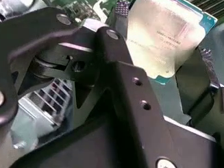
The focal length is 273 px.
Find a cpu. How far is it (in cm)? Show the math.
Position in the image: (162, 36)
Edge pixels: (127, 14), (191, 52)
Size in pixels = sqrt((191 - 127)**2 + (52 - 14)**2) = 74 px
Real size ~ 4.0 cm
Depth = focal length * real size / size in pixels = 273 * 4.0 / 74 = 14.8 cm
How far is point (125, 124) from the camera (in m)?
0.07
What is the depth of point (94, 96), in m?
0.10
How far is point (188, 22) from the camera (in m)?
0.14
